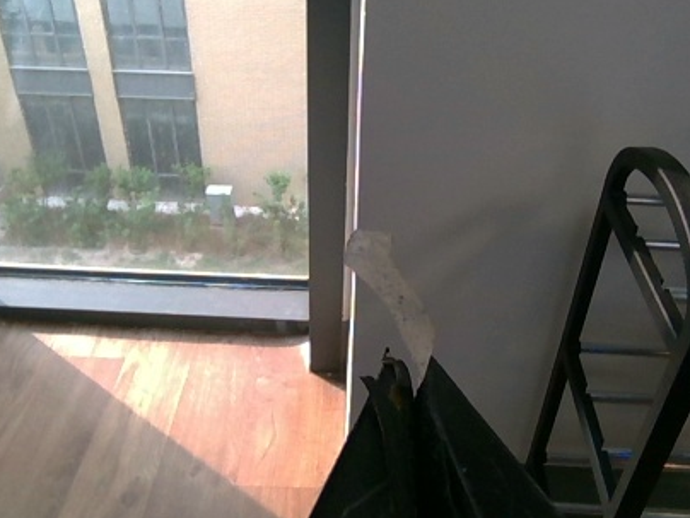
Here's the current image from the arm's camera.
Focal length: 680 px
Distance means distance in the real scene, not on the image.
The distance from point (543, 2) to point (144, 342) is 91.5 cm.
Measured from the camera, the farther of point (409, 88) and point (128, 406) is point (128, 406).
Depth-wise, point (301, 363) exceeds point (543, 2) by 68.0 cm.
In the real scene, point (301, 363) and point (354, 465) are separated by 106.0 cm, point to point.
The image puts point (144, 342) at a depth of 116.2 cm.
